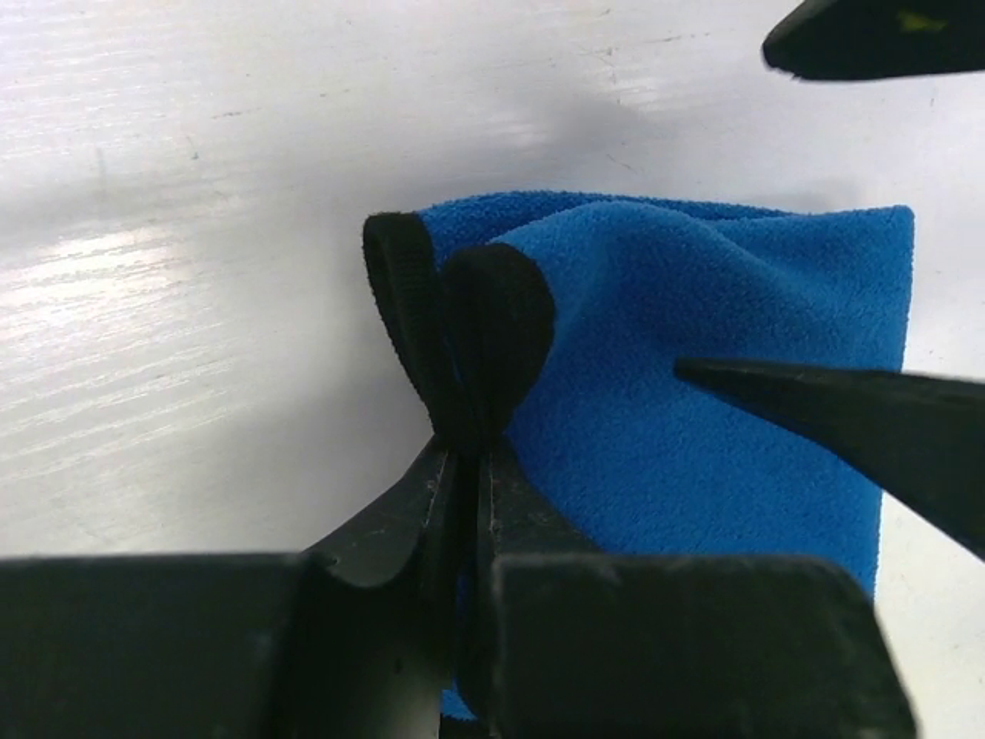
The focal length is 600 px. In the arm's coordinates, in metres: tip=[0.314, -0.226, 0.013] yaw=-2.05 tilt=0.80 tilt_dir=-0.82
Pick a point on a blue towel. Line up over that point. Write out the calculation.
Blue towel: pixel (662, 470)
Going straight down, the gripper lands at: (469, 440)
Error right in the picture ≈ 0.043 m
Error up in the picture ≈ -0.007 m
Picture right, in the arm's axes = (cos(yaw), sin(yaw)) = (cos(-2.05), sin(-2.05)) = (-0.461, -0.887)
Picture up, in the arm's axes = (-sin(yaw), cos(yaw)) = (0.887, -0.461)
Move = error right · picture right + error up · picture up = 0.043 · (-0.461, -0.887) + (-0.007) · (0.887, -0.461) = (-0.026, -0.035) m
Goal = tip + move = (0.314, -0.226) + (-0.026, -0.035) = (0.288, -0.261) m
Distance to move = √((-0.026)² + (-0.035)²) = 0.044 m
Already lined up (within 0.02 m)? 0.044 ≥ 0.02, so no
